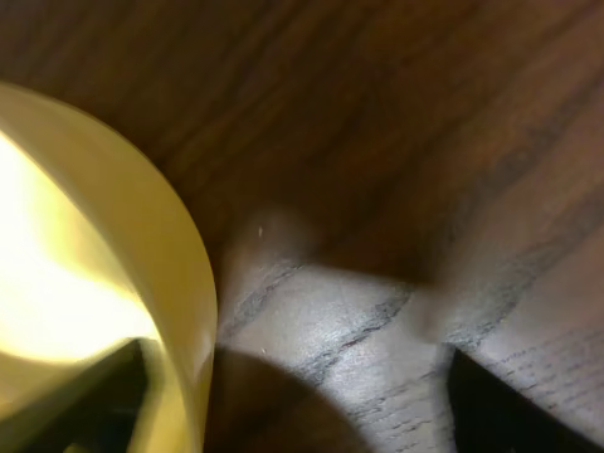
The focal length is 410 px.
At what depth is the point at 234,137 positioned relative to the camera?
92mm

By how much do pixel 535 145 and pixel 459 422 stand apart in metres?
0.058

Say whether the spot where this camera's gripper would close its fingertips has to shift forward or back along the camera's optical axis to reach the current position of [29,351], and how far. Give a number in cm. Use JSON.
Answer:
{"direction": "forward", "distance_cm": 2.6}

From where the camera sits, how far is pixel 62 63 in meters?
0.092

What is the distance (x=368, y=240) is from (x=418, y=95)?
34mm

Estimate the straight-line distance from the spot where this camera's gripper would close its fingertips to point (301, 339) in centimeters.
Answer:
1.3

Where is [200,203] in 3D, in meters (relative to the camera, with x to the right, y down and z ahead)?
(-0.025, -0.006, 0.098)

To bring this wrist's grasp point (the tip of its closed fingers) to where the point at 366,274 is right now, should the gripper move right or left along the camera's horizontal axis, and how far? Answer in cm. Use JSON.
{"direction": "right", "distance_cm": 1.8}

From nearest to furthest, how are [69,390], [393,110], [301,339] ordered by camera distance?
[69,390] < [393,110] < [301,339]

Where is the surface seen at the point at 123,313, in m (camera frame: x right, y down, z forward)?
(-0.049, 0.024, 0.111)

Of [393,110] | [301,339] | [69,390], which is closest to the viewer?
[69,390]

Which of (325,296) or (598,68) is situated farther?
(325,296)

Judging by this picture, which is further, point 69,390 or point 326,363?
point 326,363

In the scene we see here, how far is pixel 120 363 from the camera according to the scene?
76 mm

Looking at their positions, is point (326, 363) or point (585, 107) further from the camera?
point (326, 363)

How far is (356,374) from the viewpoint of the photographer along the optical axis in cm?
10.8

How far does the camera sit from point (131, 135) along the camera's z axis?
95mm

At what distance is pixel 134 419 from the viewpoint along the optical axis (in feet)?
0.270

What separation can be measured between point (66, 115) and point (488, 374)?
0.340ft

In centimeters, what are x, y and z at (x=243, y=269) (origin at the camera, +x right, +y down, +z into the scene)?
(-1.5, 1.1, 10.2)

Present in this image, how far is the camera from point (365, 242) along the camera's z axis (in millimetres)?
96

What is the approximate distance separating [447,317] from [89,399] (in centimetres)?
7.8

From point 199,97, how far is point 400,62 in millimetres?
44

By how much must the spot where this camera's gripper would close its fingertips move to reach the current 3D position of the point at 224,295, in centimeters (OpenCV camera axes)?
(-1.7, -1.7, 1.0)

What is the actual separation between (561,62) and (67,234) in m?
0.119

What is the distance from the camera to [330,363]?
0.108m

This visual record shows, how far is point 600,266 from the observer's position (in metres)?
0.091
